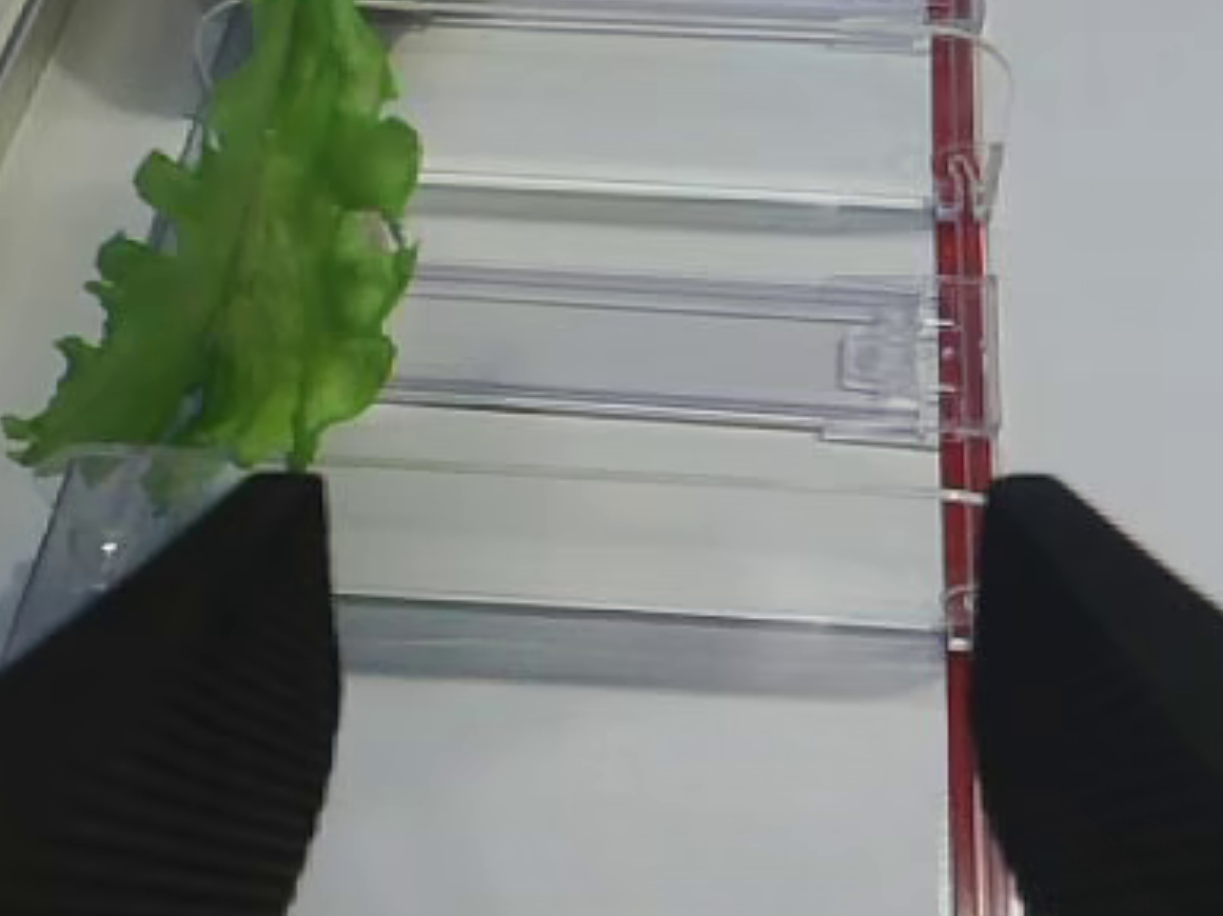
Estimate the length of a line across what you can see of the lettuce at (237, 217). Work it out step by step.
Real size ≈ 5.0 cm
Edge pixels: (140, 165), (399, 304)
Size in the image = √((399 − 140)² + (304 − 165)²) = 294 px
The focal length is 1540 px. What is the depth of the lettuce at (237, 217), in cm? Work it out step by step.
Depth = focal length × real size ÷ size in the image = 1540 × 5.0 ÷ 294 = 26.2 cm
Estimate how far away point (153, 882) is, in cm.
8.3
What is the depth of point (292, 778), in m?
0.109
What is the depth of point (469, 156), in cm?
36.9
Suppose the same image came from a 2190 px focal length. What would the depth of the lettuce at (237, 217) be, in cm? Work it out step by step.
Depth = focal length × real size ÷ size in the image = 2190 × 5.0 ÷ 294 = 37.2 cm
